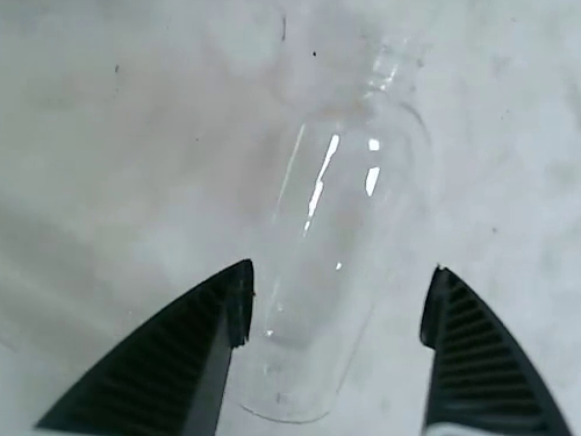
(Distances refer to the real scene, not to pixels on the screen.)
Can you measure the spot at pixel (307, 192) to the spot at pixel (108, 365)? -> Around 9.6 cm.
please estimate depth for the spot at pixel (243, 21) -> Around 16.4 cm.
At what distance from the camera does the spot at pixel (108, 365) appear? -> Around 9.6 cm.
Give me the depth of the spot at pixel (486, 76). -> Around 16.1 cm.
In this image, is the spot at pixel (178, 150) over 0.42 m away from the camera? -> No.
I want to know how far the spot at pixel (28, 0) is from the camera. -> Around 16.9 cm.
